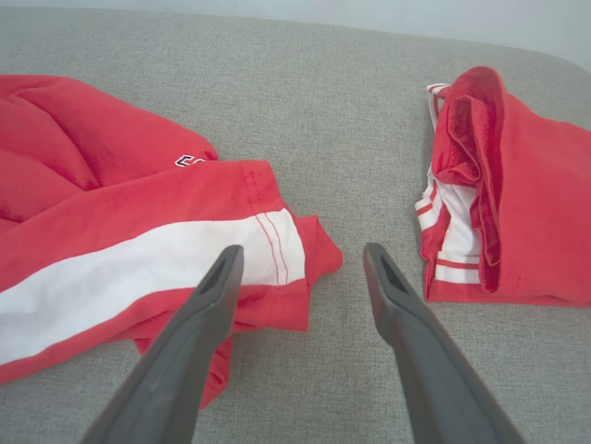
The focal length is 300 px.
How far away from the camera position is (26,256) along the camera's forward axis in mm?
148

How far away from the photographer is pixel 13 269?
147 millimetres

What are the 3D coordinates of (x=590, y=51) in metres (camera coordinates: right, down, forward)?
(0.477, -0.278, 0.456)

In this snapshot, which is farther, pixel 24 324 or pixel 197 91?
pixel 197 91

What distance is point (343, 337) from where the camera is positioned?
6.72 inches

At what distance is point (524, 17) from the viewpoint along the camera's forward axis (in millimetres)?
435

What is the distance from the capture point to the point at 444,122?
21.8 cm

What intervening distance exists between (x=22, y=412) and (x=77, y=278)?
85mm

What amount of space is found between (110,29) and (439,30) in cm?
44.3

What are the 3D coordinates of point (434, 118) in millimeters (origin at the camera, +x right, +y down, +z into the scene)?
(117, -87, 252)

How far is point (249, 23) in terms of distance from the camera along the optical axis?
322mm

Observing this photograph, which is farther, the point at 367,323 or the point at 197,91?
the point at 197,91

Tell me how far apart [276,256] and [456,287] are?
112mm

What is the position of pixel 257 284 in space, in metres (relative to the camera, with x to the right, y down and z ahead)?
(-0.018, 0.030, 0.142)

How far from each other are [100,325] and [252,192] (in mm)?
100

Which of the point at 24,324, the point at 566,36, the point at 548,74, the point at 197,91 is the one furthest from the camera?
the point at 566,36

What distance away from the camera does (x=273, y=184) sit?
18.2cm

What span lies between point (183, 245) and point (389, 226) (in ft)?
0.429

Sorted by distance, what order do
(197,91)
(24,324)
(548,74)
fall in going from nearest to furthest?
1. (24,324)
2. (197,91)
3. (548,74)

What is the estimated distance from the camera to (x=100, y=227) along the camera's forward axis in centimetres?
15.9

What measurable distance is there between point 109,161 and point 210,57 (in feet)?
0.483

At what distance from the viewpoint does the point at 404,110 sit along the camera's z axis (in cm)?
26.0
